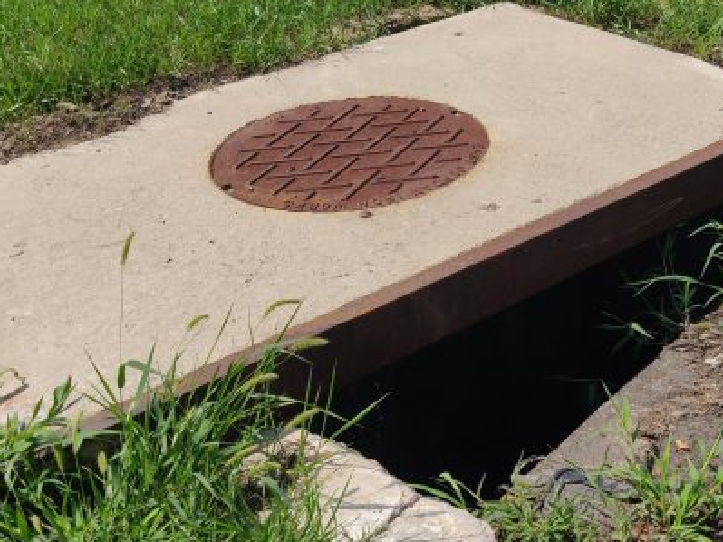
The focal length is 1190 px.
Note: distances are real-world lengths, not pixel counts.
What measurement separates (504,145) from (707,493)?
1.33 m

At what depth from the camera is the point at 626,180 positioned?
3.13 m

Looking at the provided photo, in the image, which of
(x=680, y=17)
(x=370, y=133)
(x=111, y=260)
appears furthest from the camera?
(x=680, y=17)

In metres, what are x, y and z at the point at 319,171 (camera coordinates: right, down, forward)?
(-0.12, -0.28, 3.34)

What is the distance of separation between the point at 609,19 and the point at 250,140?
66.4 inches

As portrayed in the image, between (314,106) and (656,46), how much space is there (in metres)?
1.32

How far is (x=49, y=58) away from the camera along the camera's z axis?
4.09 meters

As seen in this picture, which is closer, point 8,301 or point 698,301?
point 8,301

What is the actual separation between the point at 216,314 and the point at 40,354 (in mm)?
385

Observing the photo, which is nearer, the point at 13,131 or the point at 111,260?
the point at 111,260

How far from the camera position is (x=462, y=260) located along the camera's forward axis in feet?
9.20

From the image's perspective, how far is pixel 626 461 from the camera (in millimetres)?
2592

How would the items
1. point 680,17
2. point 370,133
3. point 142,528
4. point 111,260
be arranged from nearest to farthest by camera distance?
point 142,528
point 111,260
point 370,133
point 680,17

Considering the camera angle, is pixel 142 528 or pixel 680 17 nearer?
pixel 142 528

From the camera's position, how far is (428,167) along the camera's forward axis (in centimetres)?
331

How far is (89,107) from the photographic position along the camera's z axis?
12.9 ft

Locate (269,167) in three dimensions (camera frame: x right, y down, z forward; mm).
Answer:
(-261, -293, 3388)

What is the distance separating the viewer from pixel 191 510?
2.10m

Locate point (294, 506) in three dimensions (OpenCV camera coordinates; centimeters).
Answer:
(-12, 43, 216)

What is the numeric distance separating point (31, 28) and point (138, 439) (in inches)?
107

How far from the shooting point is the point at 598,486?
2.46m

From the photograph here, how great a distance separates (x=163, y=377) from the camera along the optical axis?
2339mm

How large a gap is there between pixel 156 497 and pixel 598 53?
97.4 inches
